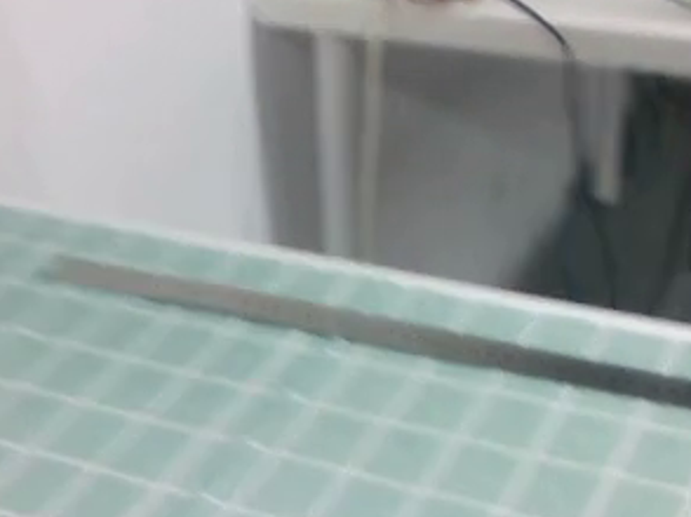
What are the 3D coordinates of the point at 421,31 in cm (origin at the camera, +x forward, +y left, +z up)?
(139.2, -7.3, 21.7)

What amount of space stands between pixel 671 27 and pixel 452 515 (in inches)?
30.17

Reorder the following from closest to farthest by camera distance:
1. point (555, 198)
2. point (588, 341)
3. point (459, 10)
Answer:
point (588, 341) < point (459, 10) < point (555, 198)

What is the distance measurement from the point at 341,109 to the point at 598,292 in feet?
2.87

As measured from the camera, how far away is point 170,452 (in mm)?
711

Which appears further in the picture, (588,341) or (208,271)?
(208,271)

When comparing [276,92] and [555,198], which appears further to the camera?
[555,198]

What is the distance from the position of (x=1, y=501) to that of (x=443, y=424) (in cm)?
22.4

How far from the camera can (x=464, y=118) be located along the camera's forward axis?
76.14 inches

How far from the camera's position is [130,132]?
1.28m

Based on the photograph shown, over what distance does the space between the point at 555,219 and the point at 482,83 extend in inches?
20.14

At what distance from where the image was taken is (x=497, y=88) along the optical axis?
2.03 meters

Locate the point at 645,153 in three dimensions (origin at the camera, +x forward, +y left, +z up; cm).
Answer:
(273.6, -56.5, 19.6)

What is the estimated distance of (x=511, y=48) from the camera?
4.461ft

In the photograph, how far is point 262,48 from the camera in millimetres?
1481

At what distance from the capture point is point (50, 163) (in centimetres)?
117.6

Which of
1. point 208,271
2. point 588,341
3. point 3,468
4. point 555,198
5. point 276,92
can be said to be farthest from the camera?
point 555,198

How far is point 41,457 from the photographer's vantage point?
27.96 inches

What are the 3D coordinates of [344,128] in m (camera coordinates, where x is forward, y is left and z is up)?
(1.570, 0.001, 0.142)

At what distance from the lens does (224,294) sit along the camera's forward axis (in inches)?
33.54

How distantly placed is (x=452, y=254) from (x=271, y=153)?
494 millimetres

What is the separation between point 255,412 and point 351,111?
0.87 meters

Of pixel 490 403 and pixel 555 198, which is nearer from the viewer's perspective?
pixel 490 403
